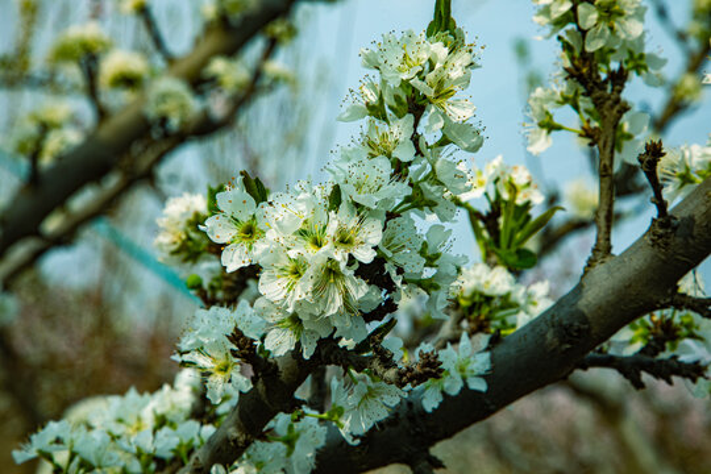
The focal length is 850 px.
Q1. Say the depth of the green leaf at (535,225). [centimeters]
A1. 34.9

